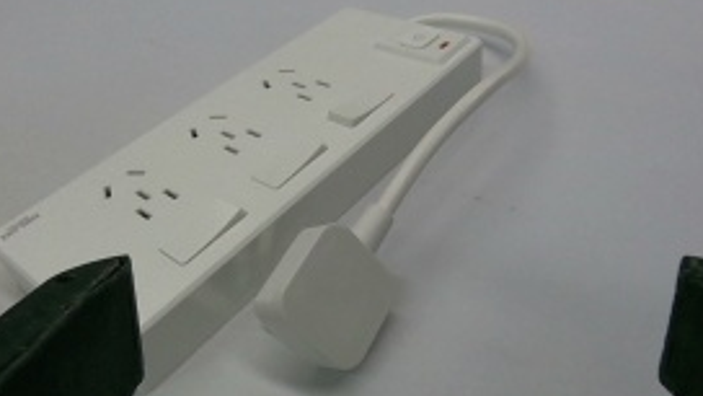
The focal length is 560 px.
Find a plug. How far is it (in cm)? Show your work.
Pixel: (324, 298)
Endpoints: (296, 348), (363, 247)
Size in pixels = √((363 - 296)² + (348 - 247)²) = 121 px
True size ≈ 3.6 cm
Depth = focal length · true size / size in pixels = 560 · 3.6 / 121 = 16.7 cm
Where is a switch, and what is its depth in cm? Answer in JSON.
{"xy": [357, 107], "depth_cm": 23.2}
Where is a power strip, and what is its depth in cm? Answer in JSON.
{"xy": [259, 164], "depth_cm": 21.5}
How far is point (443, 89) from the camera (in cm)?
25.2
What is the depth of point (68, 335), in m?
0.07
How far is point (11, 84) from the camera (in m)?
0.34
